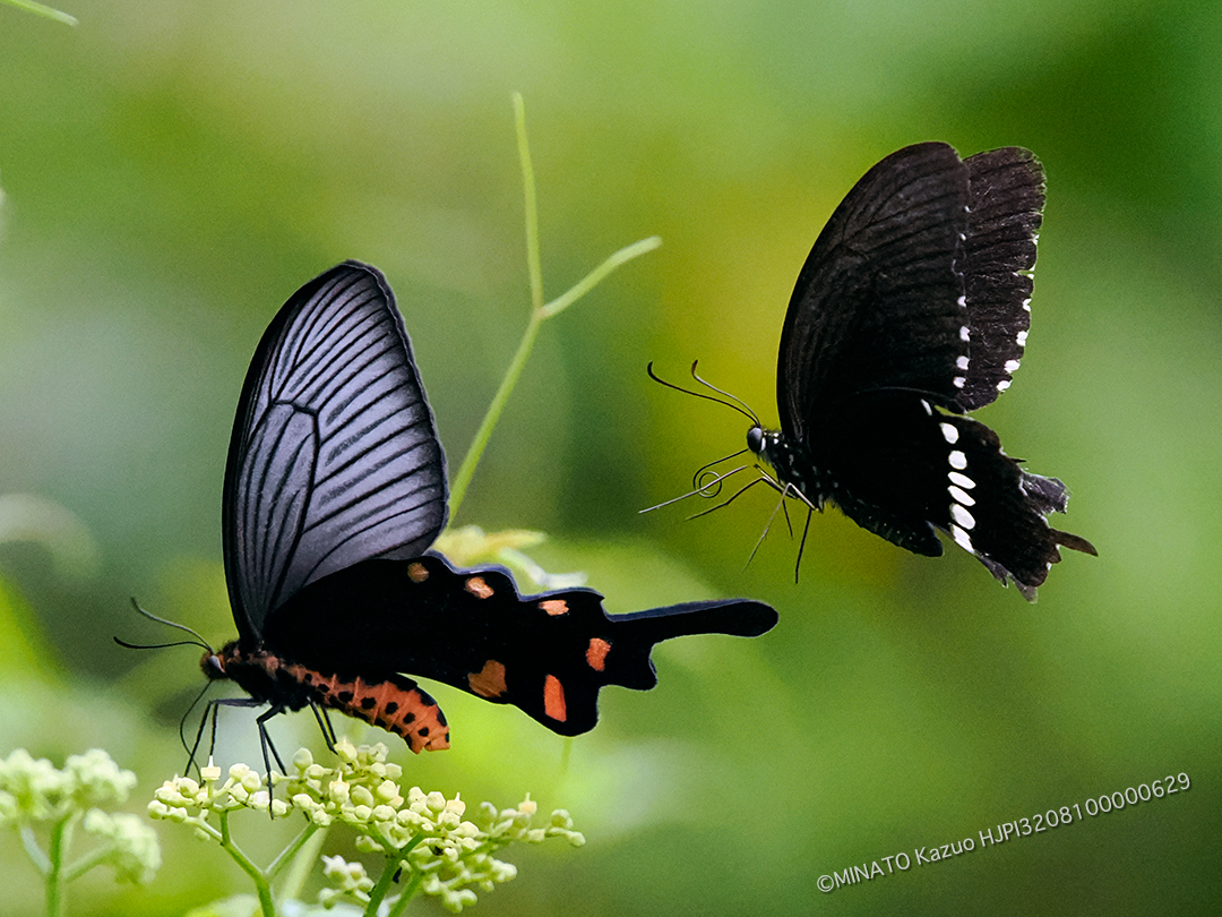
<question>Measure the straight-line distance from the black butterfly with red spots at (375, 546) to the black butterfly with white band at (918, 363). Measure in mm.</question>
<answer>75 millimetres</answer>
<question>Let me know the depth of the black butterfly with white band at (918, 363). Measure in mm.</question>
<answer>227 millimetres</answer>
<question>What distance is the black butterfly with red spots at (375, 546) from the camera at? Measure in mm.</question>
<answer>221 millimetres</answer>
